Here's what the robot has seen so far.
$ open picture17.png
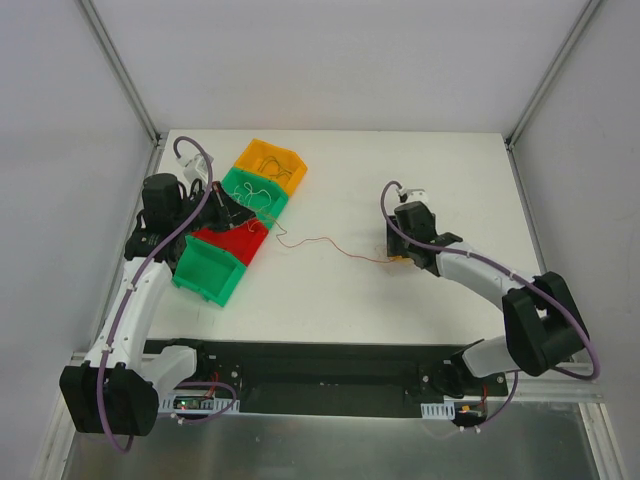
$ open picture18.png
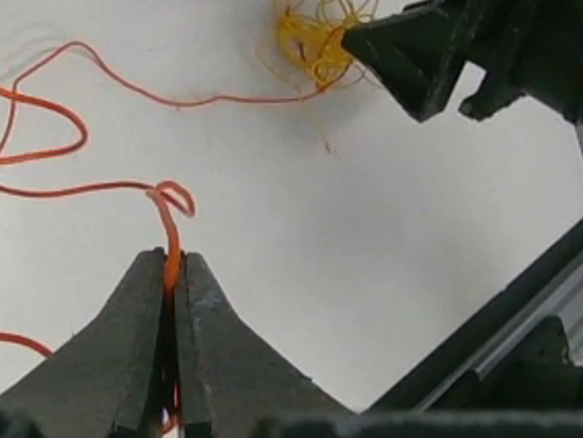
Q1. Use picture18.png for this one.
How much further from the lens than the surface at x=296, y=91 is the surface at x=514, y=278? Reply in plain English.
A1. It's 19.8 centimetres deeper.

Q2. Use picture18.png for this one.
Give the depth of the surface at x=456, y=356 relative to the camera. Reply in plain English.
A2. Estimated at 65.9 centimetres.

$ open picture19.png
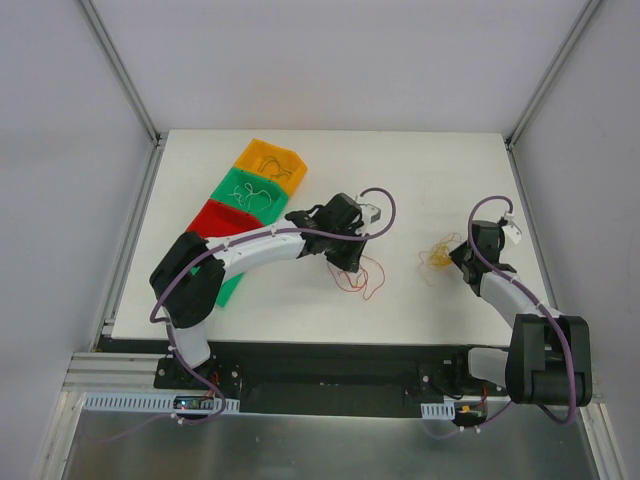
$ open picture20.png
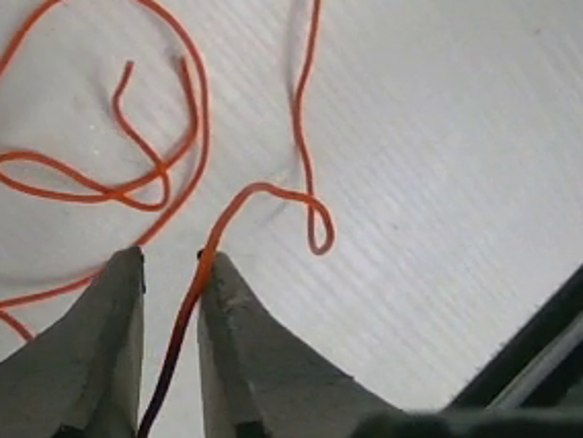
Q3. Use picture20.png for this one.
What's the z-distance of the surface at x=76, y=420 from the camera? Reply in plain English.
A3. Its depth is about 7.3 centimetres.

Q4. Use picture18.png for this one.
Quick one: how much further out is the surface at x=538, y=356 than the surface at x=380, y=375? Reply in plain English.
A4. The surface at x=538, y=356 is 15.8 centimetres farther back.

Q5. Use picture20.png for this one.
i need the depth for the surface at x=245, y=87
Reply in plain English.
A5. 21.7 centimetres.

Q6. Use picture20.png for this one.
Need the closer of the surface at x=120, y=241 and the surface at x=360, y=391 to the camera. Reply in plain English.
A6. The nearer one is the surface at x=360, y=391.

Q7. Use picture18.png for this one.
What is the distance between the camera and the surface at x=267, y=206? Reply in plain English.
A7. Somewhere near 51.0 centimetres.

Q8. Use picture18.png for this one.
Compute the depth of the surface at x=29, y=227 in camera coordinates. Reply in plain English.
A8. Depth: 38.3 centimetres.

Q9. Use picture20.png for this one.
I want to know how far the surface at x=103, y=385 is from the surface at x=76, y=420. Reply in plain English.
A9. Straight line: 1.2 centimetres.

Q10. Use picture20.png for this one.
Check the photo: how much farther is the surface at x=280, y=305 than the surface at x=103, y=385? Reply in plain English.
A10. 16.4 centimetres farther.

